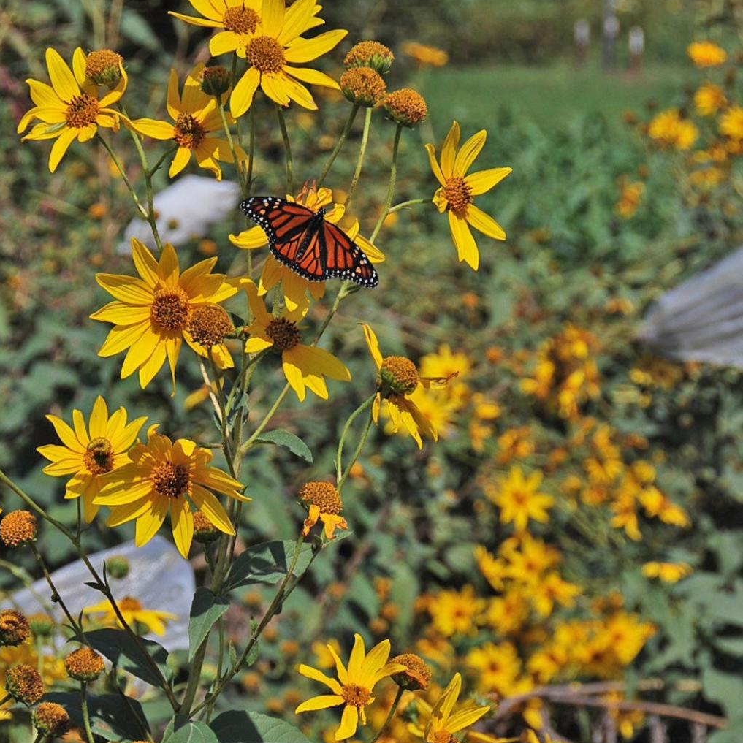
In the real world, the longest dimension of the monarch butterfly @ column 308, row 240 is about 0.1 m.
In camera coordinates, the monarch butterfly @ column 308, row 240 has a depth of 1.2 m.
